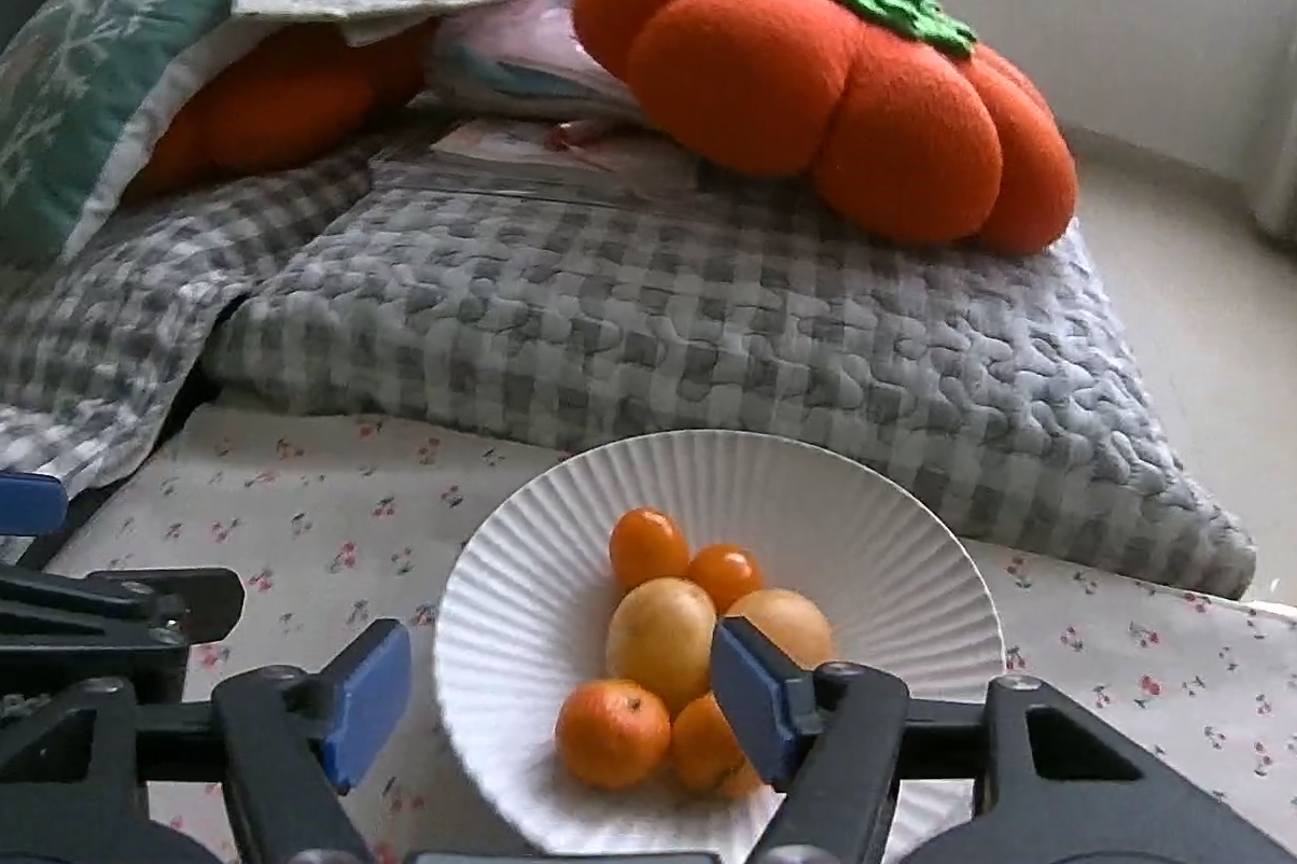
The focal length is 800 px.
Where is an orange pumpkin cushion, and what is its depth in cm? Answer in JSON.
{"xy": [772, 59], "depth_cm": 38.7}
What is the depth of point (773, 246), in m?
0.44
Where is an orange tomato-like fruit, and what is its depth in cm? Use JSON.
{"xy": [611, 730], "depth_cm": 24.3}
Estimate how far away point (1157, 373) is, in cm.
109.7
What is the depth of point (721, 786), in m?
0.24
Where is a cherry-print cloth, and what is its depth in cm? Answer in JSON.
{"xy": [342, 521], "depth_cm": 38.6}
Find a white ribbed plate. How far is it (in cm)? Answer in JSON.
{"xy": [527, 603], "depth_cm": 31.3}
